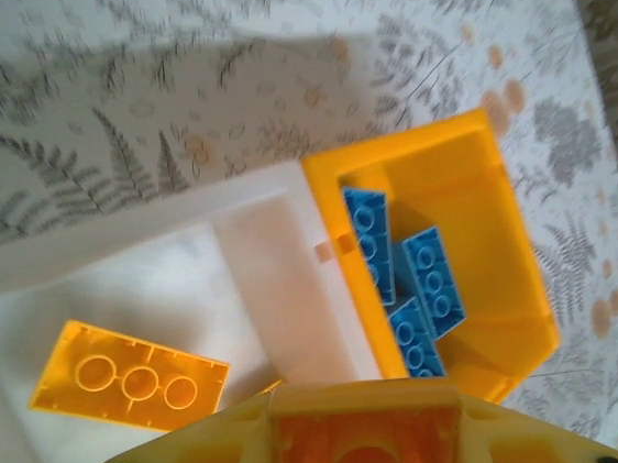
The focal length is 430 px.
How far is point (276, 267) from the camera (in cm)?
17.5
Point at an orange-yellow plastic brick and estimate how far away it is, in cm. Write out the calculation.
Position in the image: (103, 374)
Opposite edges: (119, 422), (142, 340)
Size in the image = √((142 − 119)² + (422 − 340)²) = 85 px
True size ≈ 3.1 cm
Depth = focal length × true size ÷ size in the image = 430 × 3.1 ÷ 85 = 15.7 cm
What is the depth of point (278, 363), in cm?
21.2
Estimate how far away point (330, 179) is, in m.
0.158
